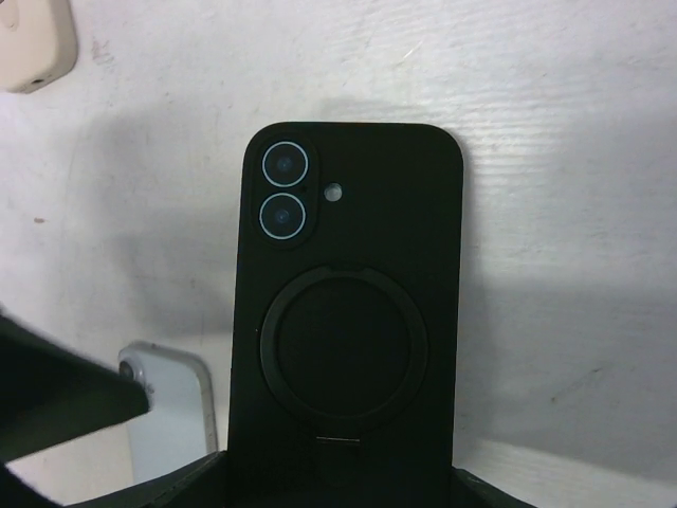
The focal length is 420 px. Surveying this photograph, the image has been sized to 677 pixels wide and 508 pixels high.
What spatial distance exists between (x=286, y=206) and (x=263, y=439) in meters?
0.072

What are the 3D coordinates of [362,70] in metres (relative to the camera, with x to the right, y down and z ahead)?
(0.008, -0.059, 0.133)

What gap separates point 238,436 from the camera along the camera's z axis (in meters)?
0.128

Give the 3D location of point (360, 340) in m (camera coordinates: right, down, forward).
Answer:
(0.007, 0.027, 0.129)

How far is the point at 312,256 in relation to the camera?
0.419 ft

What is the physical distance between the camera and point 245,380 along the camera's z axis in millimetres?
131

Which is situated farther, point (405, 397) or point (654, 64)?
point (405, 397)

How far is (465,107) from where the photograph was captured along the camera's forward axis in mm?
123

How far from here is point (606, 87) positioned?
106 mm

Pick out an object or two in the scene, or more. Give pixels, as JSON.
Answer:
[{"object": "beige cased phone", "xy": [32, 43]}]

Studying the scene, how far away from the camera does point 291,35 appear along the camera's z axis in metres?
0.140

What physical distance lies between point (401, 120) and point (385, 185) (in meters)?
0.024

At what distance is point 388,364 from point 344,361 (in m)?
0.014

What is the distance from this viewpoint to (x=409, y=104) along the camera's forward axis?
0.130 metres

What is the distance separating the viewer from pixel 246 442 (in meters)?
0.127

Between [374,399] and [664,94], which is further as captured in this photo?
[374,399]

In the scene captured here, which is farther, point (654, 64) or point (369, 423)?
point (369, 423)

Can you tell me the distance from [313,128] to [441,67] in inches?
1.66
